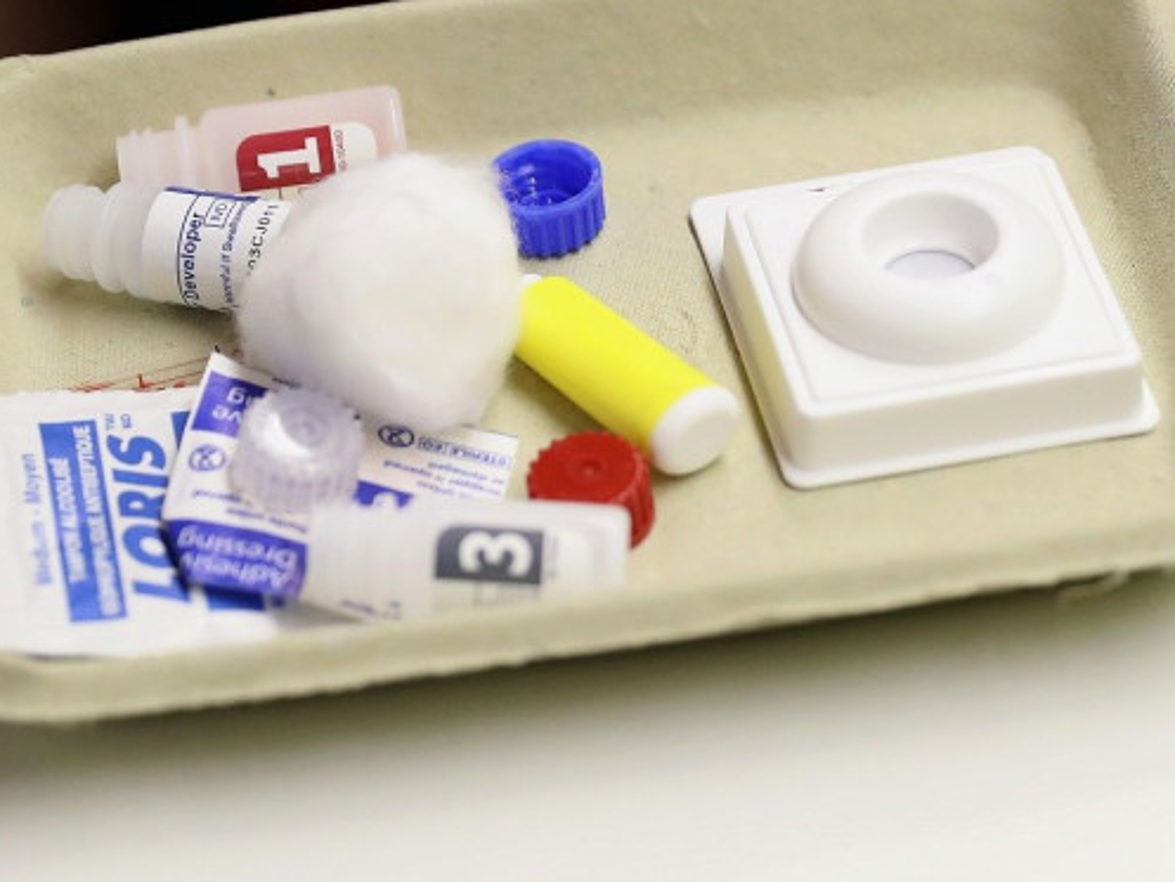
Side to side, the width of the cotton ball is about 0.04 m.
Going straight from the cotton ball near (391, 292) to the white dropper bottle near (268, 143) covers 0.05 m.
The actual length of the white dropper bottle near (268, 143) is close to 0.04 m.
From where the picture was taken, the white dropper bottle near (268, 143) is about 0.41 m away.
